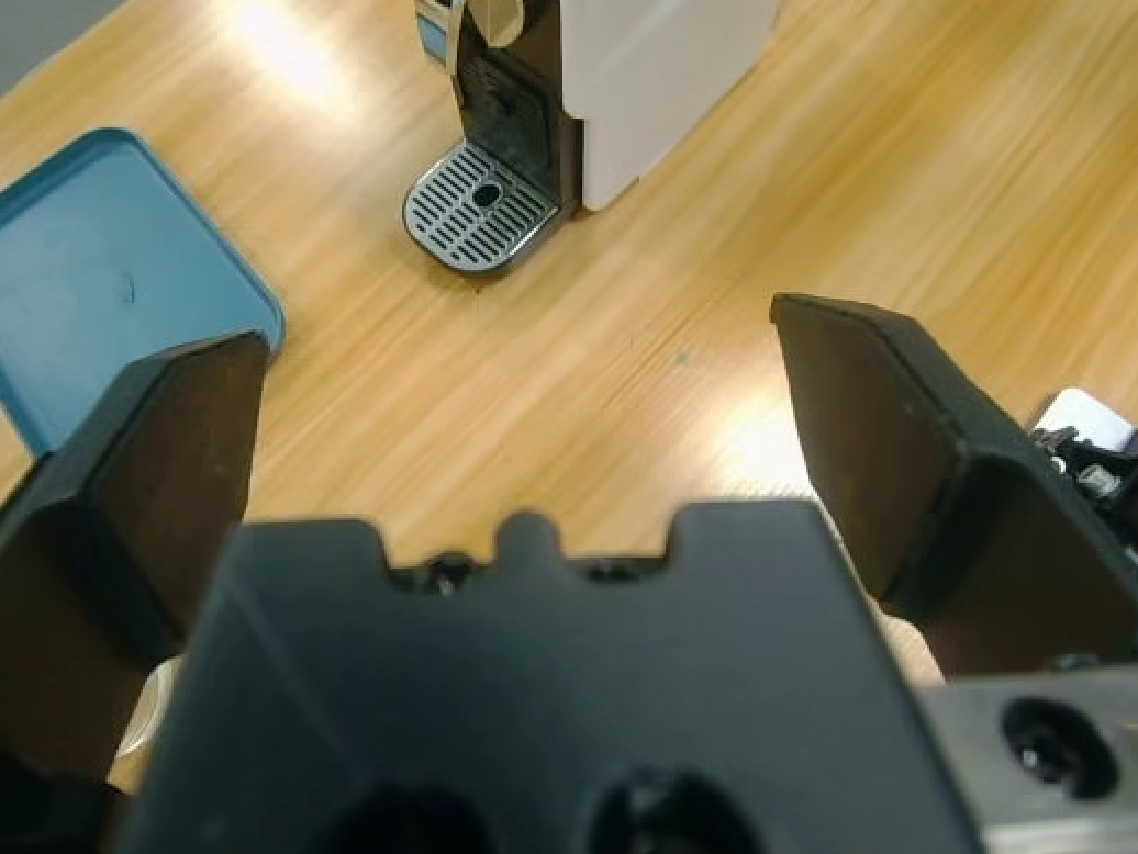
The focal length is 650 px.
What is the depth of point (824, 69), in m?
0.449
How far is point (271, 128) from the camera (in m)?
0.470
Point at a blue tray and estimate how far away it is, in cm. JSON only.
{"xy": [91, 266], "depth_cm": 44.3}
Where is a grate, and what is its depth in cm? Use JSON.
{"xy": [471, 211], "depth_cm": 40.9}
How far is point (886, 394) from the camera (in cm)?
8.8
